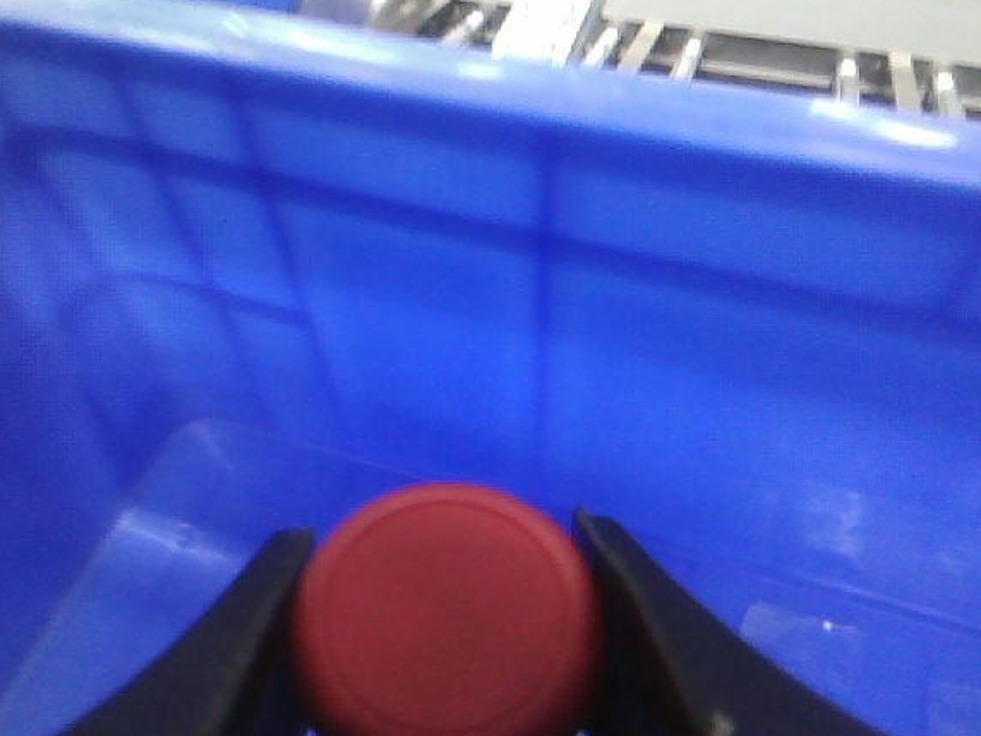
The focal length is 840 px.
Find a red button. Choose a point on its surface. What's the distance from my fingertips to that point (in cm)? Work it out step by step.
Where the fingertips would meet: at (448, 588), depth ≈ 11.7 cm
Red button: at (445, 625), depth ≈ 9.7 cm
Forward = object depth − fingertip depth = 9.7 − 11.7 = -2.0 cm
Right of the fingertips ≈ -0.1 cm
Down from the fingertips ≈ -0.1 cm
Distance = √(forward² + right² + down²) = √((-2.0)² + (-0.1)² + (-0.1)²) = 2.0 cm
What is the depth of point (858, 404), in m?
0.176
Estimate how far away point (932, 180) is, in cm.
13.2
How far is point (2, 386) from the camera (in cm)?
22.1
